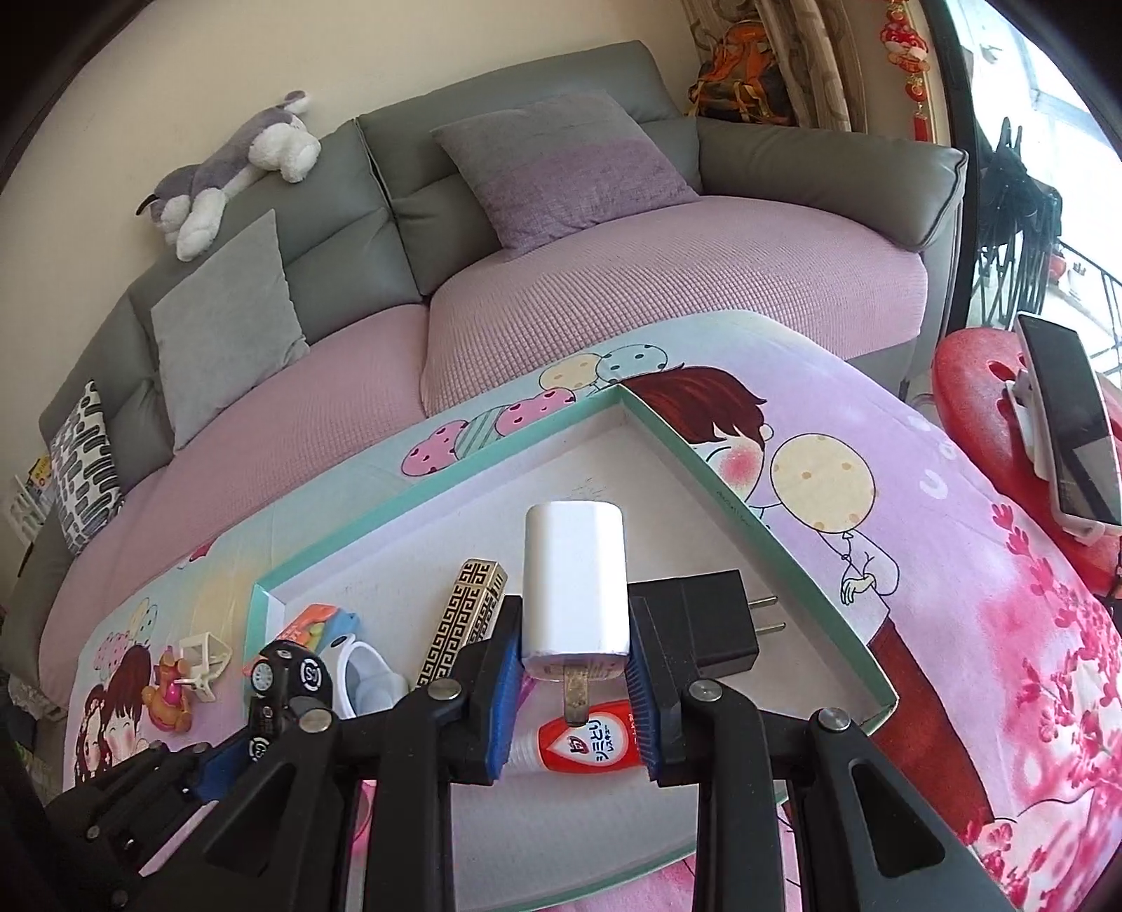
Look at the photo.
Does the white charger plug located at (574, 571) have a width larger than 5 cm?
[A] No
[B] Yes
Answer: A
